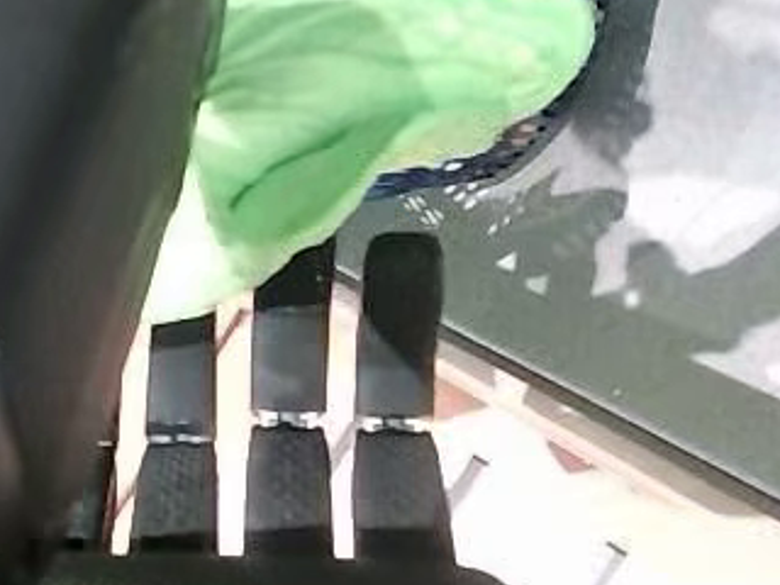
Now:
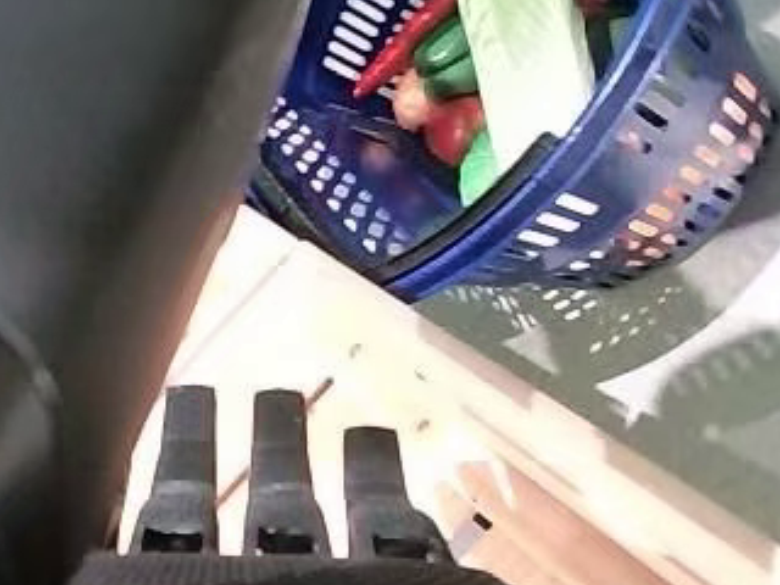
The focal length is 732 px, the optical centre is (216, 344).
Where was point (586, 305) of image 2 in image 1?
[479, 194]
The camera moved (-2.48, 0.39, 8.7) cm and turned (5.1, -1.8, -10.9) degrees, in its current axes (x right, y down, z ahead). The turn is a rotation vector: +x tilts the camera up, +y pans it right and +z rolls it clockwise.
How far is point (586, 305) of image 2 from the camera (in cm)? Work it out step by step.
Same point in image 1: (479, 194)
Lens distortion: small
Without the rotation = (479, 194) rotated by (-5.1, 1.8, 10.9) degrees = (520, 313)
Shift in x = 520 − 586 = -66 px
Pixels from centre = 520 − 216 = 304 px
Depth = (focal length × move right − pixels from centre × move ahead) / shift = (732 × (-2.48) − 304 × 8.7) / (-66) = (-1815.36 − 2644.8) / (-66) = -4460.16 / (-66) = 67.6 cm
